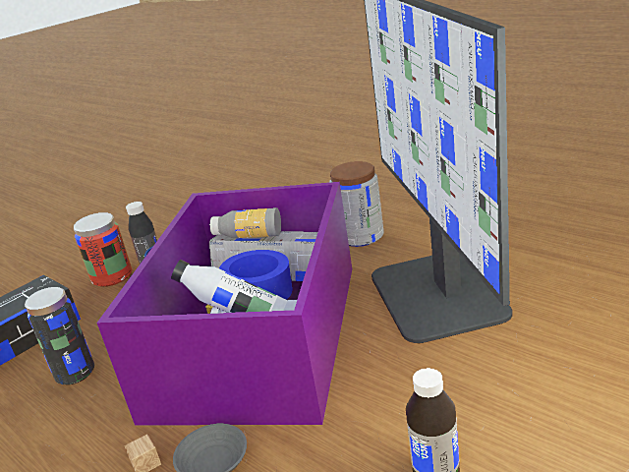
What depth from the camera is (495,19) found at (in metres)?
2.842

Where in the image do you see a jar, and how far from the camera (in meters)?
(360, 202), 1.185 meters

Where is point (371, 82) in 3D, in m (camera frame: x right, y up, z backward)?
(0.194, 0.527, -2.246)

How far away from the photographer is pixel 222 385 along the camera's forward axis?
82.9 centimetres

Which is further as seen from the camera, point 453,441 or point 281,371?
point 281,371

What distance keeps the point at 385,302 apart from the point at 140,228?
0.483m

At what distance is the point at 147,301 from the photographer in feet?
3.038

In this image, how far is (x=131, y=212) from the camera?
1.204 meters

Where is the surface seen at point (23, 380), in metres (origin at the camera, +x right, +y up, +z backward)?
(-0.453, -0.224, -1.020)

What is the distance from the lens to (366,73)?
236.2cm

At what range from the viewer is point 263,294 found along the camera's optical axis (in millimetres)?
897

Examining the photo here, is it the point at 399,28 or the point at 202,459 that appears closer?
the point at 202,459

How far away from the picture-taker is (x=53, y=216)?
159.9 centimetres

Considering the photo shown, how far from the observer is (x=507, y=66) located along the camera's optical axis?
2162mm

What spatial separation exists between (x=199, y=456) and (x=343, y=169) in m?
0.594

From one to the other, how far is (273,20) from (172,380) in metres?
3.218

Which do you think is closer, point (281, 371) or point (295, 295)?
point (281, 371)

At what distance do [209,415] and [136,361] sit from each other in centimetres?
12.0
